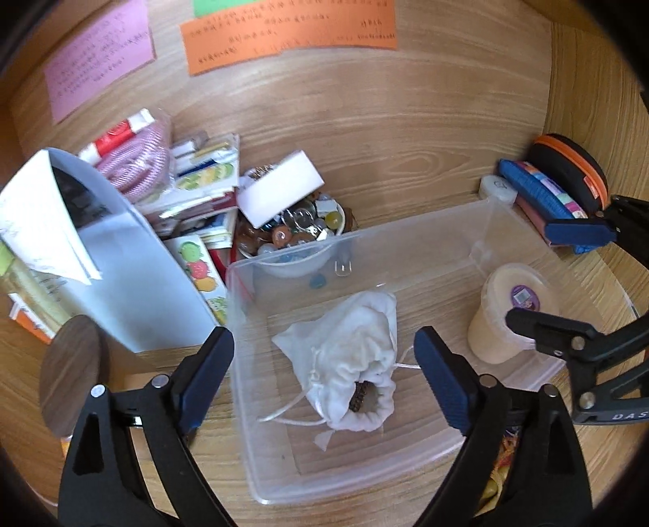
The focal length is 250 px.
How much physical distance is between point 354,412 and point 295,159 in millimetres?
185

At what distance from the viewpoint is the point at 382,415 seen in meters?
0.138

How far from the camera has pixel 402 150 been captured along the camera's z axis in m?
0.270

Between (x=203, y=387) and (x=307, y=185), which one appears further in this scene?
(x=307, y=185)

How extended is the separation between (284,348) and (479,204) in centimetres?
21.7

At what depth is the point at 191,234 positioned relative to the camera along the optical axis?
0.158 meters

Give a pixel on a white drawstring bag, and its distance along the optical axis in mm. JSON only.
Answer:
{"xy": [348, 357], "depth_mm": 124}

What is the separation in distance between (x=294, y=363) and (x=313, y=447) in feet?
0.222

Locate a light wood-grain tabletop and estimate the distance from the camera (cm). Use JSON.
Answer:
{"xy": [365, 134], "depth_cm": 24.8}

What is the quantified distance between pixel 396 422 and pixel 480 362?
88 mm

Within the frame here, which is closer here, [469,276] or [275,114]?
[275,114]

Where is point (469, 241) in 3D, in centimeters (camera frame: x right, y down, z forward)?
(15.2, -2.3, 23.2)

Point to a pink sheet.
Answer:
(97,61)

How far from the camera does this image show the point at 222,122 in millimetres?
202

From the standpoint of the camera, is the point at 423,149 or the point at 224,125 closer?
the point at 224,125

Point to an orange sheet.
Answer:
(283, 32)

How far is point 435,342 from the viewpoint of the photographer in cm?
9.1

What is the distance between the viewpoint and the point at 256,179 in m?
0.194

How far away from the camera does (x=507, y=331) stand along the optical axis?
0.413 ft

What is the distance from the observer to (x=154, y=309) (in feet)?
0.577

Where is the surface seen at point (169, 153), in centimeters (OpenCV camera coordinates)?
(-11.9, -8.4, 15.1)
